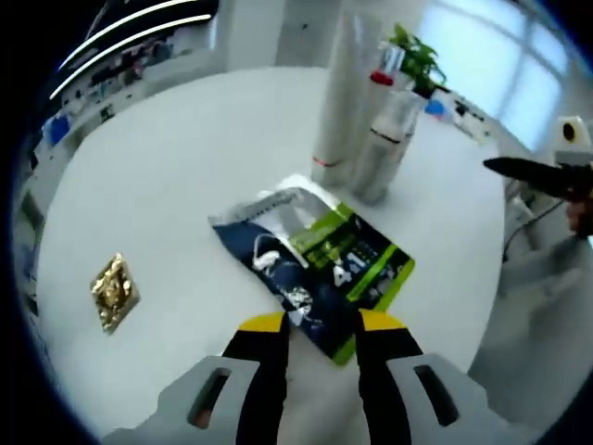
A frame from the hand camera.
Query: So how far away from us is the point at (x=219, y=124) in this picture?
Result: 28.8 centimetres
Query: Depth reading at the point at (x=261, y=95)?
Result: 41.0 centimetres
Query: How much farther into the scene does the point at (x=322, y=93) lie than the point at (x=193, y=357)?
Result: 39.0 centimetres
Query: Depth estimate for the point at (x=328, y=191), please.
Result: 21.1 centimetres
Query: Which of the point at (x=457, y=185) or the point at (x=460, y=164) is the shorter distance from the camera?
Result: The point at (x=457, y=185)
Query: How far is the point at (x=261, y=95) from the point at (x=322, y=93)?
Result: 18.9 centimetres
